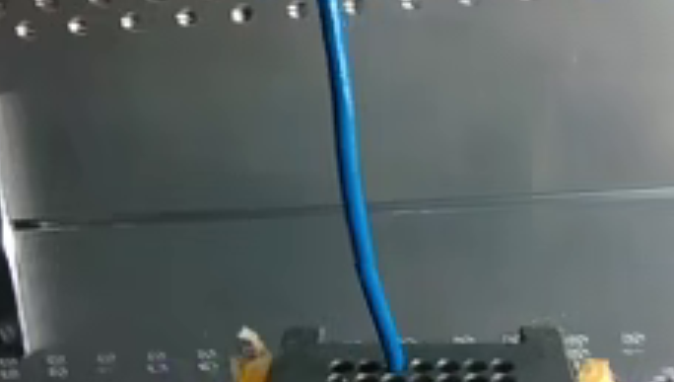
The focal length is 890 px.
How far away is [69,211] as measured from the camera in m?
0.343

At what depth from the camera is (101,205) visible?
13.39 inches

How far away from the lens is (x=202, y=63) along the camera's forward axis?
326 mm

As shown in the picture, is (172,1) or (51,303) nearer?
(172,1)

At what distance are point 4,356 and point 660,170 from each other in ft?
0.832

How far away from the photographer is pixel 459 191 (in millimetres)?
315

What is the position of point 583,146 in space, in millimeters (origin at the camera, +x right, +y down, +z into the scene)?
(86, -16, 306)

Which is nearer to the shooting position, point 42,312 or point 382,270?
point 382,270

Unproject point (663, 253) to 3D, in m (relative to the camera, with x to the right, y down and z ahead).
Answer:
(0.115, 0.022, 0.305)

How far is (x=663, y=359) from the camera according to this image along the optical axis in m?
0.309

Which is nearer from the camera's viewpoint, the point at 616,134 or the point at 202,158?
the point at 616,134

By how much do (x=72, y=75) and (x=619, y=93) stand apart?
0.638 feet

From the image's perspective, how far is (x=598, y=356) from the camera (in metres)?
0.313

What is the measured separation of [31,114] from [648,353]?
0.241 metres

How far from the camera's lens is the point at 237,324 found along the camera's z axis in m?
0.337

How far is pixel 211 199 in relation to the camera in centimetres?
33.2

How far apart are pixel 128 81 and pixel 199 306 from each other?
86 mm

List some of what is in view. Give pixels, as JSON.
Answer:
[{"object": "blue cable", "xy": [347, 137]}]
